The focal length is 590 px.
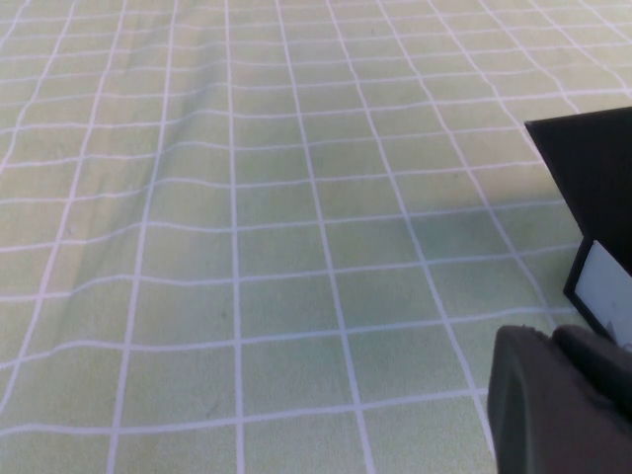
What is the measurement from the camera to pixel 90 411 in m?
0.25

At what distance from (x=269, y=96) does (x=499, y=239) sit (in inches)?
8.35

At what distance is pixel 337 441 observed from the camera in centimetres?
24.1

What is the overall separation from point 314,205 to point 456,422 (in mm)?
154

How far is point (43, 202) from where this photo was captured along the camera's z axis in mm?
361

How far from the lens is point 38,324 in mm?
291

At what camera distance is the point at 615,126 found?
0.913ft

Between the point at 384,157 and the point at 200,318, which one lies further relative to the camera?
the point at 384,157

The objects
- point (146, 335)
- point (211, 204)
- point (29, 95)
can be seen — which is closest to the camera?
point (146, 335)

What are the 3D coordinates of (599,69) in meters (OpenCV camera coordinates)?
(0.225, -0.137, 0.469)

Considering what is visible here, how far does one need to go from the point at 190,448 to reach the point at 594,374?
0.18 metres

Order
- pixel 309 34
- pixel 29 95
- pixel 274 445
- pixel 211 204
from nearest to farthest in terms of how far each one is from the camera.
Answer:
pixel 274 445 < pixel 211 204 < pixel 29 95 < pixel 309 34

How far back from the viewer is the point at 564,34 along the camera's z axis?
51.9 cm

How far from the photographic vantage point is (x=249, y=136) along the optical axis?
409 millimetres

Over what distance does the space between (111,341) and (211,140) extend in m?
0.17

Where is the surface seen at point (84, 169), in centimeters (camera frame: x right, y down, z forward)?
(-14.6, -4.9, 38.5)

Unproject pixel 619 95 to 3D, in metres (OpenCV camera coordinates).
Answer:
(0.224, -0.110, 0.438)

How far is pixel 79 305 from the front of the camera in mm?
298

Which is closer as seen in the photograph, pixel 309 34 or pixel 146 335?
pixel 146 335

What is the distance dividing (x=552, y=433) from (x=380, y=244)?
0.824ft

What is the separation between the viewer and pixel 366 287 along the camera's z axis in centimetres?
30.2

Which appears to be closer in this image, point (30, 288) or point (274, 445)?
point (274, 445)

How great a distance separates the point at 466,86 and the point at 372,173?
0.14m
